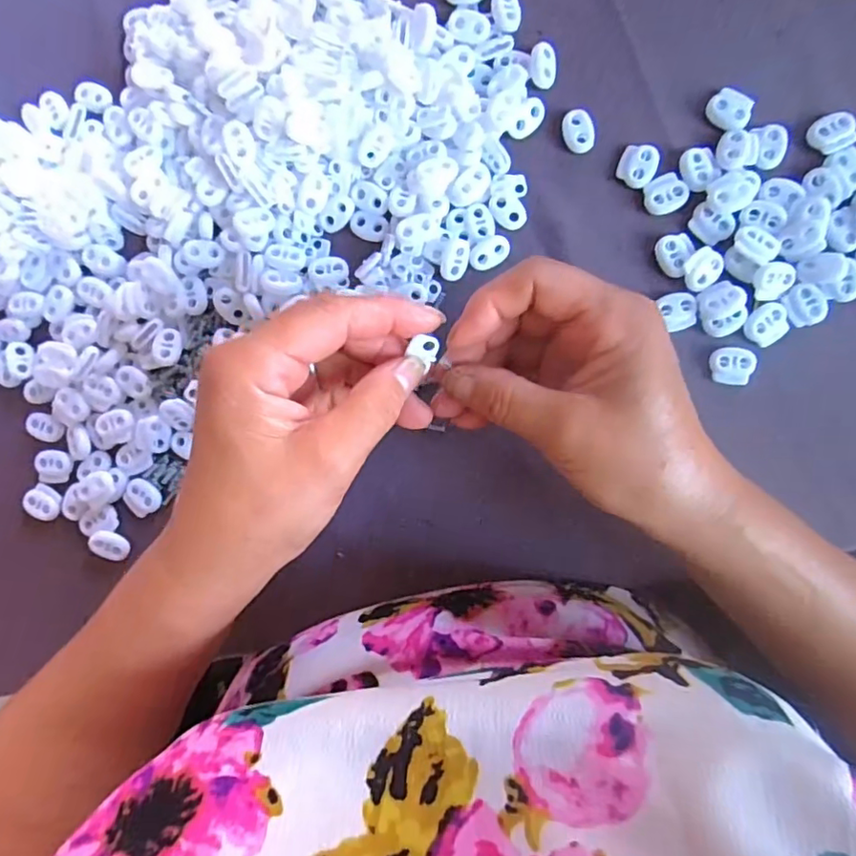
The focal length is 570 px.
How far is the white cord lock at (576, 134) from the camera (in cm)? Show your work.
Opposite edges: (578, 108), (578, 154)
Physical size ≈ 2.5 cm
Size in the image = 154 - 108 = 46 px
Distance = focal length · physical size / size in the image = 570 · 2.5 / 46 = 31.0 cm
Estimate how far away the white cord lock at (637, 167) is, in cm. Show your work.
Opposite edges: (637, 145), (637, 189)
Physical size ≈ 2.4 cm
Size in the image = 189 - 145 = 44 px
Distance = focal length · physical size / size in the image = 570 · 2.4 / 44 = 31.1 cm
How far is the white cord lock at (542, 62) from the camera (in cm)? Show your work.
Opposite edges: (543, 41), (542, 90)
Physical size ≈ 2.6 cm
Size in the image = √((543 - 542)² + (90 - 41)²) = 49 px
Distance = focal length · physical size / size in the image = 570 · 2.6 / 49 = 30.2 cm
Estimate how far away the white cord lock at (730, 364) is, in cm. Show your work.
Opposite edges: (708, 364), (757, 364)
Physical size ≈ 2.5 cm
Size in the image = 757 - 708 = 49 px
Distance = focal length · physical size / size in the image = 570 · 2.5 / 49 = 29.1 cm
